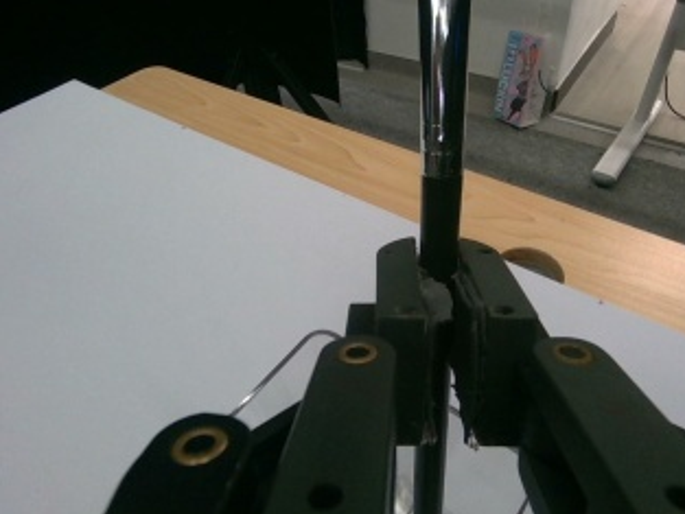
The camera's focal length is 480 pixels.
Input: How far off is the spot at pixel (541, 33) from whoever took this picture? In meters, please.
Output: Its depth is about 1.399m.
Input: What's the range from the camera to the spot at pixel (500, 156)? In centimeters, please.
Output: About 144.4cm from the camera.
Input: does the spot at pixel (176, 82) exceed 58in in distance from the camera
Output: No
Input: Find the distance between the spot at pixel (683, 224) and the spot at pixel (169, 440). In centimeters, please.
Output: Just about 144.8cm.
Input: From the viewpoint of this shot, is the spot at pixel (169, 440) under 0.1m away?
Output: Yes
